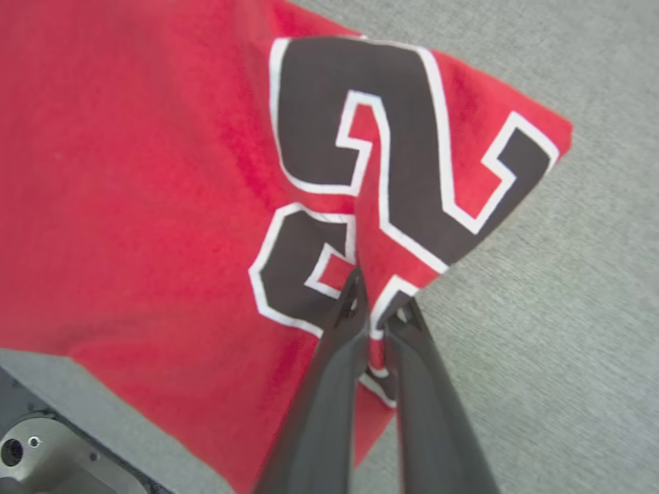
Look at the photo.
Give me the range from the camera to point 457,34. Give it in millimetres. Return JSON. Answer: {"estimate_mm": 141}
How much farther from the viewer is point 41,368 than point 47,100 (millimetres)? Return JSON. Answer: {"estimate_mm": 34}
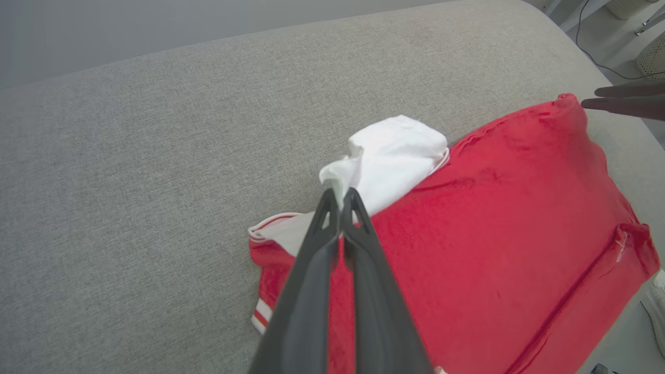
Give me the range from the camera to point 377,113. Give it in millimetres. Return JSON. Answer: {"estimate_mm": 265}
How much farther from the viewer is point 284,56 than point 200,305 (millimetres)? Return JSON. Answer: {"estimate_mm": 109}
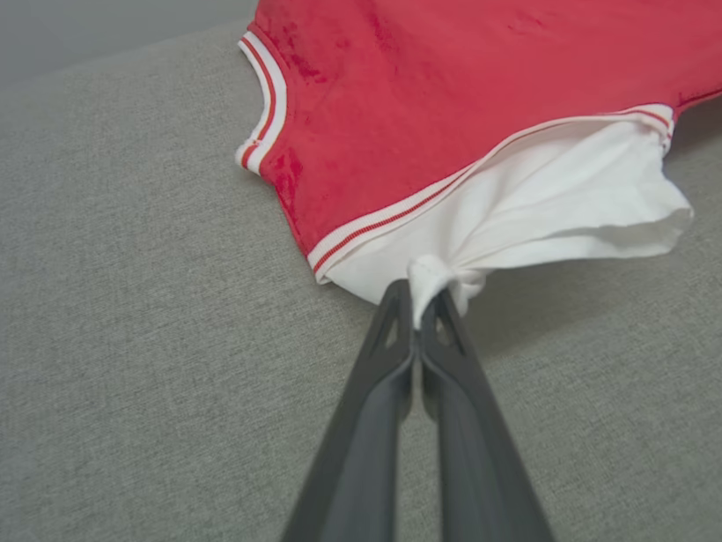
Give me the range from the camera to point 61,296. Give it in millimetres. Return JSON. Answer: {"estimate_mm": 209}
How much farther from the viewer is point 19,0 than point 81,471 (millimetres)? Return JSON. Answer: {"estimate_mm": 346}
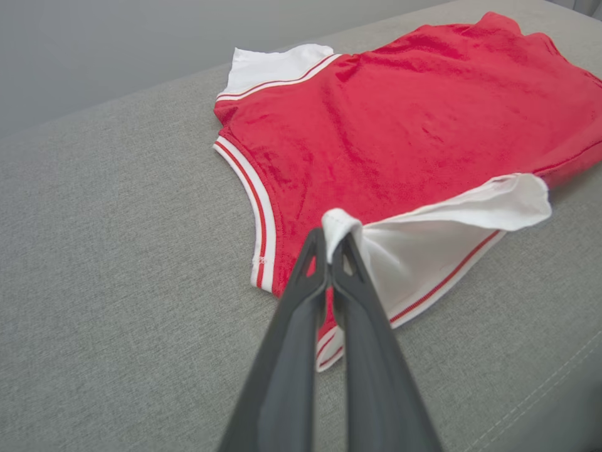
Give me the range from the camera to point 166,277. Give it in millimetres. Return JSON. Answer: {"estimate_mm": 229}
